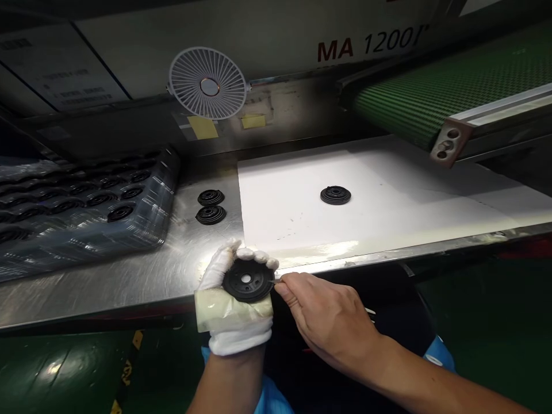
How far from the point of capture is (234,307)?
0.182 metres

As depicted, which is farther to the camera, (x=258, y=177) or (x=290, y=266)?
(x=258, y=177)

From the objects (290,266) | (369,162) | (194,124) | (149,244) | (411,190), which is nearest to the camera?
(290,266)

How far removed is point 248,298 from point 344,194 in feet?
0.997

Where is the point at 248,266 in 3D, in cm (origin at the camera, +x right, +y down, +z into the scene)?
(-3.5, 10.1, 23.3)

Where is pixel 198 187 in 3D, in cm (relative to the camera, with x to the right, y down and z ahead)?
(-21.0, -6.9, 48.4)

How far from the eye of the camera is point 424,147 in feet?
0.864

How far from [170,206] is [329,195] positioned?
37.3cm

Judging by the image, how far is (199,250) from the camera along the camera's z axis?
0.336 meters

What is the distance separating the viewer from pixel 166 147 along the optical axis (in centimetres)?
55.6

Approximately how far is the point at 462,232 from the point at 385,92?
0.345m

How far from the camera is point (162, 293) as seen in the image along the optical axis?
0.285m

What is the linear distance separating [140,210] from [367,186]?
1.563ft

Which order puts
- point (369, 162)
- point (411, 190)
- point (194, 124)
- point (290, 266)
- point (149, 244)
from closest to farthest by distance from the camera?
point (290, 266) < point (149, 244) < point (411, 190) < point (369, 162) < point (194, 124)

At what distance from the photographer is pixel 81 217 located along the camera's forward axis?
375 millimetres

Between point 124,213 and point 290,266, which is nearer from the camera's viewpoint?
point 290,266

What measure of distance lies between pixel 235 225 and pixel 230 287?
7.03 inches

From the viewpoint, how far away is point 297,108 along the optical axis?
75.8cm

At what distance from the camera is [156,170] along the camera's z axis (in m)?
0.447

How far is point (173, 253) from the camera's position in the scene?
33.8 centimetres

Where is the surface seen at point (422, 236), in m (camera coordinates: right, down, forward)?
(0.244, 0.065, 0.306)

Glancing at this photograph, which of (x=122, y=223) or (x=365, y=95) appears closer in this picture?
(x=122, y=223)

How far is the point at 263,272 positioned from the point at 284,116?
891 millimetres
